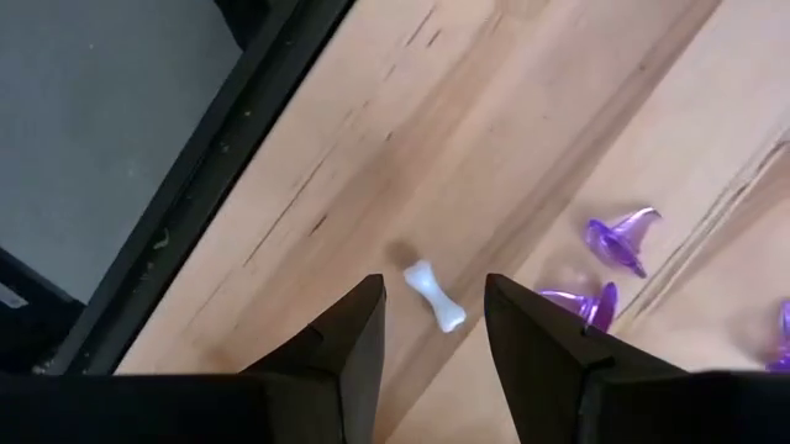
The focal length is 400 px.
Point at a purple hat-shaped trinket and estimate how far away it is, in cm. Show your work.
Pixel: (612, 241)
Endpoints: (586, 227), (640, 240)
Span in pixels = √((640 − 586)² + (240 − 227)²) = 56 px
Real span ≈ 1.8 cm
Depth = focal length × real span / span in pixels = 400 × 1.8 / 56 = 12.9 cm
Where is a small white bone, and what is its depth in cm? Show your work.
Pixel: (421, 279)
Endpoints: (413, 265), (457, 326)
Span in pixels = √((457 − 413)² + (326 − 265)²) = 75 px
Real span ≈ 2.5 cm
Depth = focal length × real span / span in pixels = 400 × 2.5 / 75 = 13.3 cm
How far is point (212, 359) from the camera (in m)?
0.141
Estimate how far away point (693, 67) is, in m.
0.124
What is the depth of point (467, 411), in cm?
13.7
